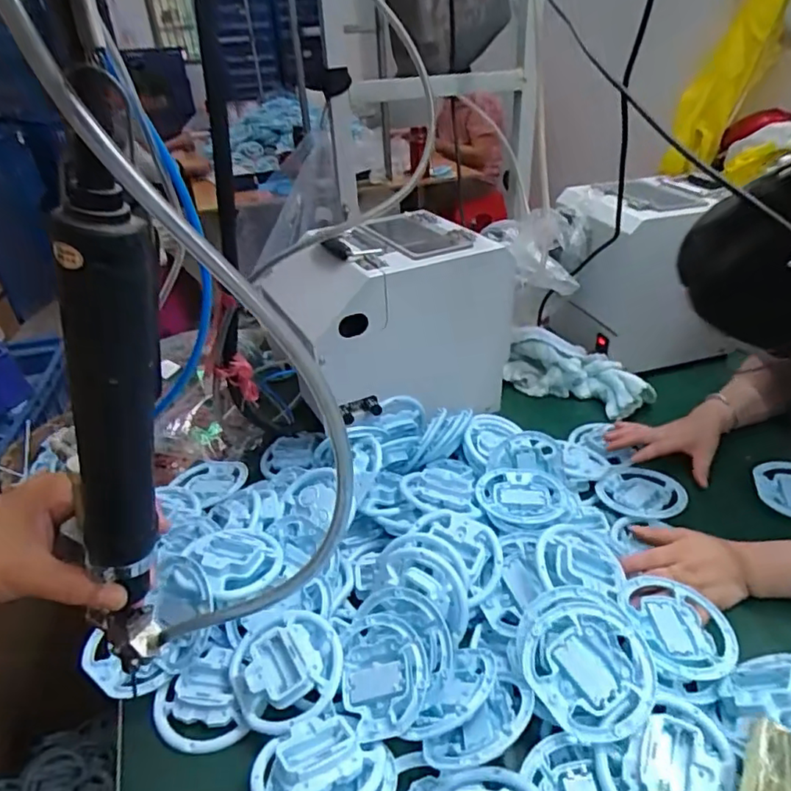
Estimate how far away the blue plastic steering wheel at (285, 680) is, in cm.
51.8
